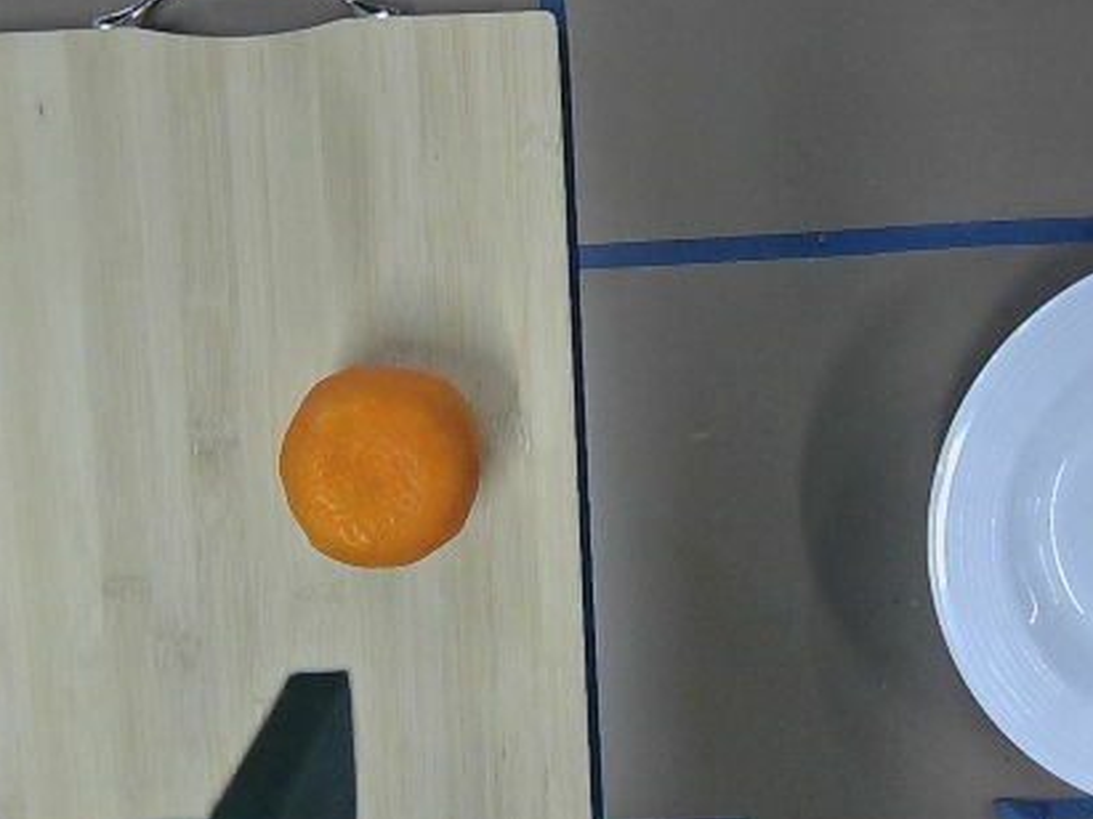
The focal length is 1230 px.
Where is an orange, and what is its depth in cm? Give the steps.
Location: (384, 445)
Opposite edges: (280, 465), (477, 465)
Size in pixels = 477 - 280 = 197 px
Physical size: about 6.8 cm
Depth = focal length * physical size / size in pixels = 1230 * 6.8 / 197 = 42.5 cm
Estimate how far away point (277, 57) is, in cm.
47.1
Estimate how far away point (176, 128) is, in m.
0.473
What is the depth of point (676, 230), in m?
0.486
